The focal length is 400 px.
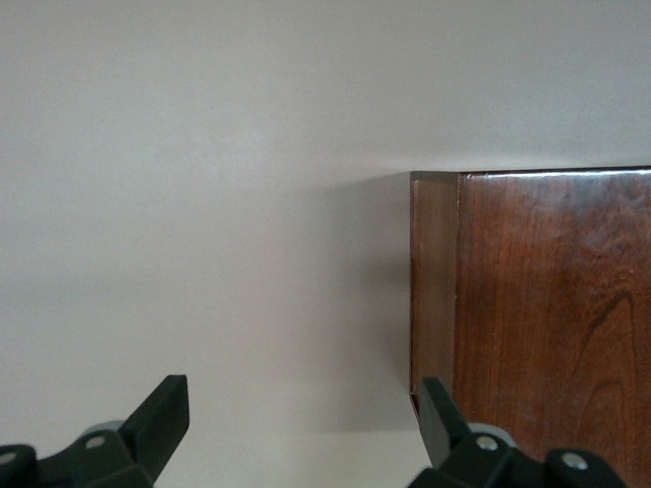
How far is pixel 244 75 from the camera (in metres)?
0.535

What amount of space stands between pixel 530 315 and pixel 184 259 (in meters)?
0.458

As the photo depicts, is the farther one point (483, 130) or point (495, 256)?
point (483, 130)

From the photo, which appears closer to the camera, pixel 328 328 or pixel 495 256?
pixel 495 256

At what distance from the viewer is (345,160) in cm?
55.4

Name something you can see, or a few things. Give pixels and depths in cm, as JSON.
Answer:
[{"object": "box", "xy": [549, 305], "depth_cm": 36.7}]

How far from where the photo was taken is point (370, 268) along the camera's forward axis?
1.908 feet

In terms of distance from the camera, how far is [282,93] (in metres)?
0.538

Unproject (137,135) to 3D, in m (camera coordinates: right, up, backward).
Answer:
(-0.268, 0.158, -0.550)

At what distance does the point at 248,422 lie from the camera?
629 millimetres

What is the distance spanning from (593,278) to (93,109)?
64.1 centimetres

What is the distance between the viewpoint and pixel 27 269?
1.923 ft

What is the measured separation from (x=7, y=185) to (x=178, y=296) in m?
0.289

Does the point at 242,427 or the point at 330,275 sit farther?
the point at 242,427

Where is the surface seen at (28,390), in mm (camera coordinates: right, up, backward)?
(-476, -227, -622)

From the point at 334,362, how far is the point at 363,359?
0.150 feet

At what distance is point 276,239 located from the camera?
22.64 inches

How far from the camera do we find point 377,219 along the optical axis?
0.568 meters
